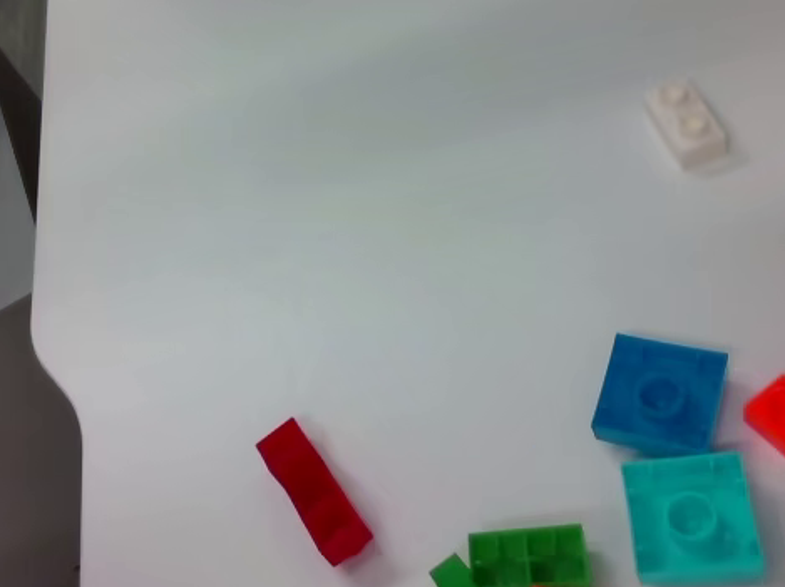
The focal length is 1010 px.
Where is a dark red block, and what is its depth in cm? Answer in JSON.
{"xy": [312, 489], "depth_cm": 31.4}
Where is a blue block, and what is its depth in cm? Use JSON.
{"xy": [660, 392], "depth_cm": 29.2}
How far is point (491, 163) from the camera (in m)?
0.38
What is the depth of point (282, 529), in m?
0.32
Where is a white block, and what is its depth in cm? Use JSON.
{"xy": [688, 124], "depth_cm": 34.6}
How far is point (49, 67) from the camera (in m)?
0.51
